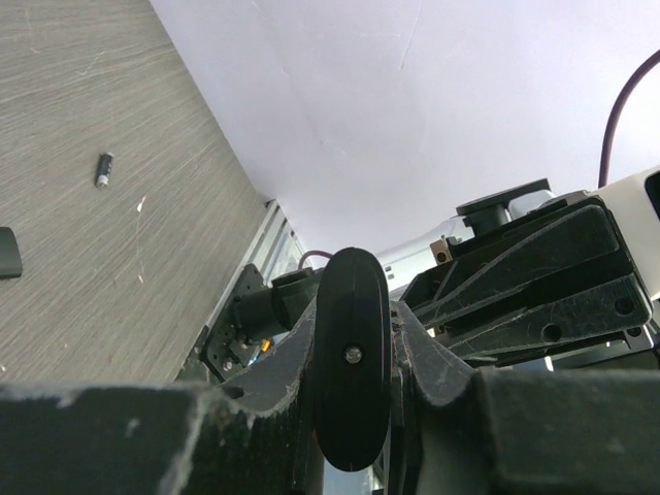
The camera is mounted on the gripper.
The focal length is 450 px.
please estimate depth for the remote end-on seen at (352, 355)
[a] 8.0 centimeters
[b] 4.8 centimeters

[a] 8.0 centimeters

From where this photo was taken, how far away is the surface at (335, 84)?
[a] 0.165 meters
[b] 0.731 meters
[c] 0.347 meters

[b] 0.731 meters

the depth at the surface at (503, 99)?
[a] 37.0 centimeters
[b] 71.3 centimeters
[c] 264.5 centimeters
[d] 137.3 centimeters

[b] 71.3 centimeters

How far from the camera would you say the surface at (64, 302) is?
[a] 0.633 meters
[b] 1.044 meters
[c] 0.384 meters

[c] 0.384 meters

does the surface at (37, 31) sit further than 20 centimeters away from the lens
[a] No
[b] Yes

[b] Yes

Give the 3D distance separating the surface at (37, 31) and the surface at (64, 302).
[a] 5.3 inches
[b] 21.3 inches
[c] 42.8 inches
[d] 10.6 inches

[d] 10.6 inches

